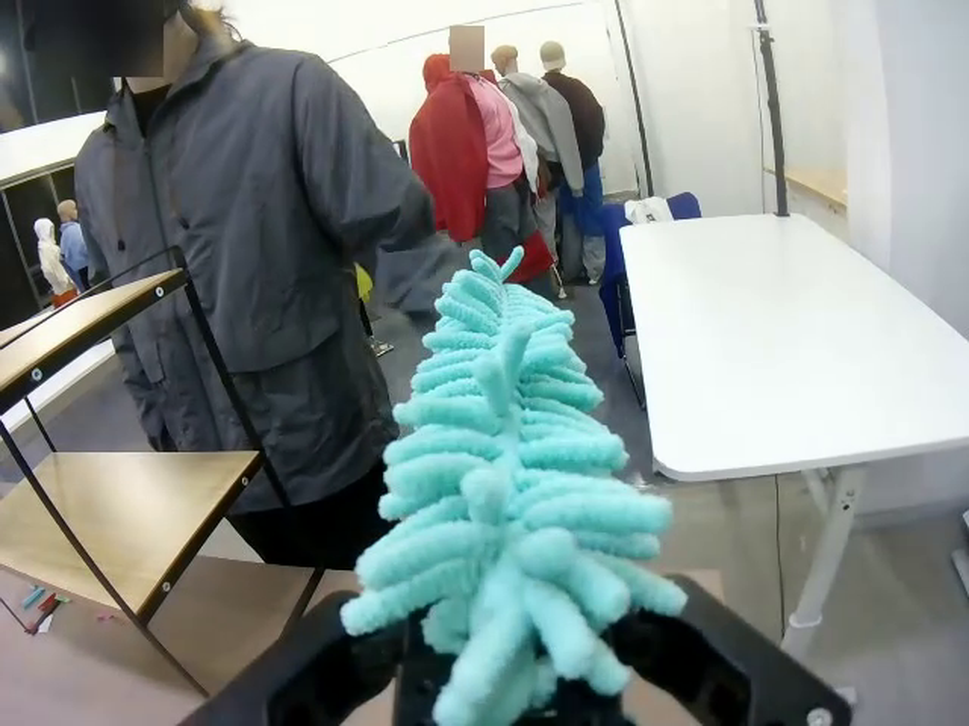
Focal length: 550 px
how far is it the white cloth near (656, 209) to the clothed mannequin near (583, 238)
approximately 110.8 cm
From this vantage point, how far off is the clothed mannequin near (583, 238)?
approximately 336.1 cm
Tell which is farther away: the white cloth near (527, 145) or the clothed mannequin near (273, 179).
the white cloth
